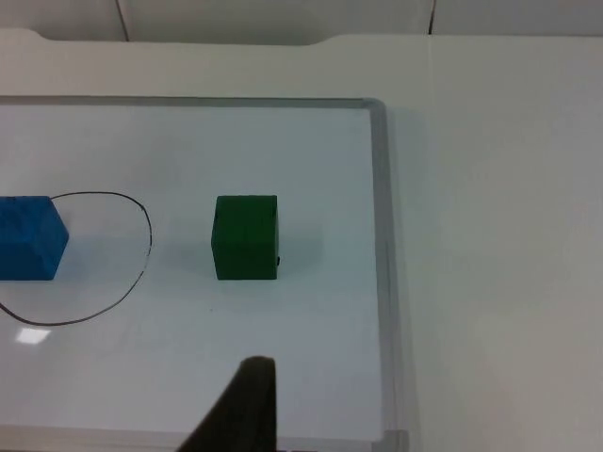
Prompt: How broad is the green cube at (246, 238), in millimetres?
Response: 51

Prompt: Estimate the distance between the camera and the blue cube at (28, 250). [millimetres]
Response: 445

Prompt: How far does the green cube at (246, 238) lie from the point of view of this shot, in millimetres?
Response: 438

